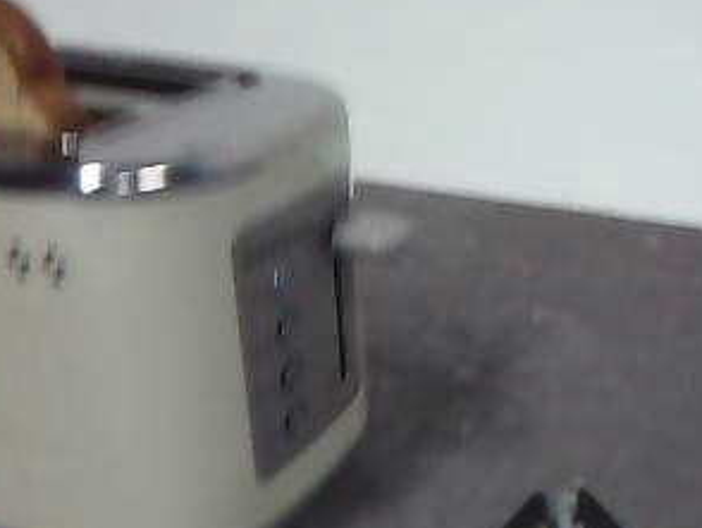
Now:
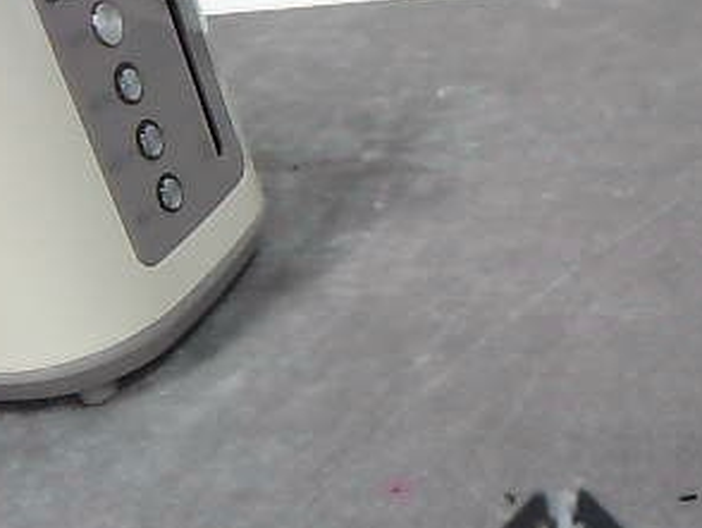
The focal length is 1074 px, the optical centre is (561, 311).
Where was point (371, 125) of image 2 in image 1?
[469, 339]
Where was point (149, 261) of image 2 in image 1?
[264, 480]
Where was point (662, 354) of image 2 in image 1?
out of view
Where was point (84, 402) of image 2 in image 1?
out of view
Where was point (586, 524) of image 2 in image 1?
on the gripper
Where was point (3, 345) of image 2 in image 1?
out of view
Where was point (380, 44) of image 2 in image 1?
[489, 248]
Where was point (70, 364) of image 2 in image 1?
out of view
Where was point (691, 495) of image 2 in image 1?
out of view
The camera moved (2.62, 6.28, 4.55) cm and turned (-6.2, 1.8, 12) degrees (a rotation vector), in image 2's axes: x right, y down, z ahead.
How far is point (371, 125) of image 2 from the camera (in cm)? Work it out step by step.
Same point in image 1: (469, 339)
Lens distortion: small
Corrected for the turn = (469, 339) rotated by (6.2, -1.8, -12) degrees = (431, 246)
Shift in y = 246 - 125 = 121 px
Pixels from centre = 246 - 311 = -65 px
Depth = (focal length * move down - pixels from centre * move ahead) / shift = (1074 * 6.28 - (-65) * 4.55) / 121 = (6744.72 - (-295.75)) / 121 = 7040.47 / 121 = 58.2 cm
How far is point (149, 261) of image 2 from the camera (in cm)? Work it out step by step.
Same point in image 1: (264, 480)
Lens distortion: small
Corrected for the turn = (264, 480) rotated by (6.2, -1.8, -12) degrees = (262, 425)
Shift in y = 425 - 261 = 164 px
Pixels from centre = 425 - 311 = 114 px
Depth = (focal length * move down - pixels from centre * move ahead) / shift = (1074 * 6.28 - 114 * 4.55) / 164 = (6744.72 - 518.7) / 164 = 6226.02 / 164 = 38.0 cm
